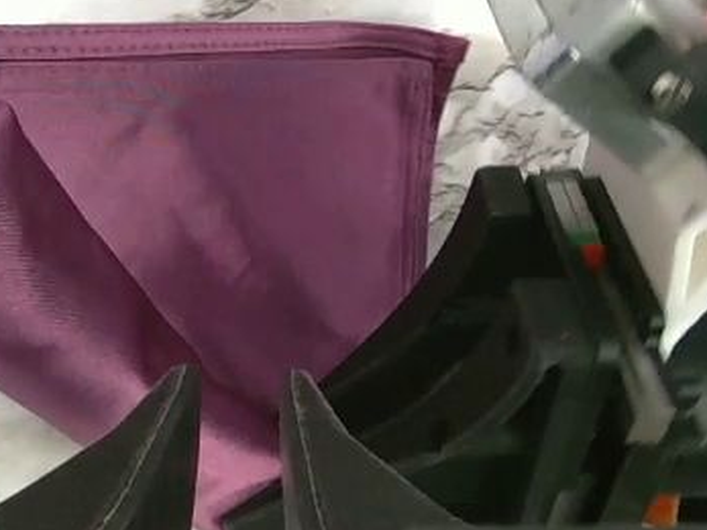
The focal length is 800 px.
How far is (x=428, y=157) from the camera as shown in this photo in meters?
0.278

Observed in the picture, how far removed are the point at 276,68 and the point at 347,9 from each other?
0.032m

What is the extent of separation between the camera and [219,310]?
0.232 m

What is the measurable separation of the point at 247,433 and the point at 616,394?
0.110m

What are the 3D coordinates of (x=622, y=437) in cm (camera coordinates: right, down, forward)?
(5.4, 3.5, 16.5)

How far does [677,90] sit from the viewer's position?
141 millimetres

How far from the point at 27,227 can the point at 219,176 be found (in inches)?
2.41

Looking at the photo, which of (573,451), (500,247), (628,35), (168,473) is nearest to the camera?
(168,473)

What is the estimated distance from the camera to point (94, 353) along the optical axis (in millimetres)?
191

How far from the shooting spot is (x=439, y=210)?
295 mm

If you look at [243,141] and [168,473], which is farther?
[243,141]

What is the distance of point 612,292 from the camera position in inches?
6.87

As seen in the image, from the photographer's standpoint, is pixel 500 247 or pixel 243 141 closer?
pixel 500 247

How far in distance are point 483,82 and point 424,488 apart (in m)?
0.161

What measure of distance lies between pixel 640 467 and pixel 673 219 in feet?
0.172

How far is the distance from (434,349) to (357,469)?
11.8 centimetres

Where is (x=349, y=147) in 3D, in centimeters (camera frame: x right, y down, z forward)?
(-0.2, -3.7, 25.5)

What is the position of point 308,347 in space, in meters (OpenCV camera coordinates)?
(-0.015, 0.027, 0.259)

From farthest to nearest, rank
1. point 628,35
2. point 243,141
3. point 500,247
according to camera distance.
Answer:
point 243,141
point 500,247
point 628,35

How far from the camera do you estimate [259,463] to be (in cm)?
23.2

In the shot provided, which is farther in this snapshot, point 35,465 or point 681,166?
point 35,465

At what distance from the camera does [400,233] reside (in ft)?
0.906

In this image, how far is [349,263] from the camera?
0.868ft
